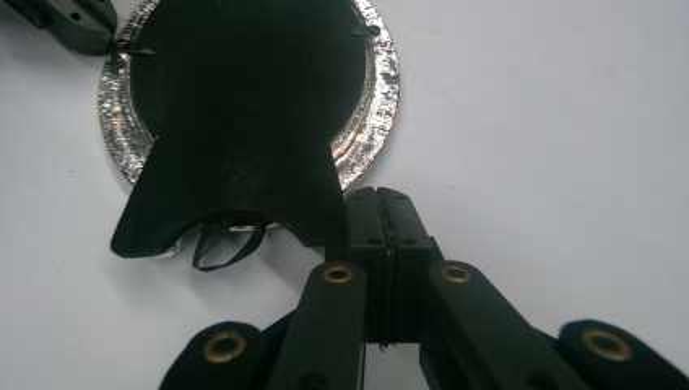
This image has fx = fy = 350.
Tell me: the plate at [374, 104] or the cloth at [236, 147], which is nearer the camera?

The cloth is closer.

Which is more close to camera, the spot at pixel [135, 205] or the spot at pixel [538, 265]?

That's the spot at pixel [135, 205].

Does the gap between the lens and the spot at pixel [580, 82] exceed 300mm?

no

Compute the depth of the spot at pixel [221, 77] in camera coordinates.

130mm or so.

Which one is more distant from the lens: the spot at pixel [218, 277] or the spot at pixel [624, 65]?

It's the spot at pixel [624, 65].

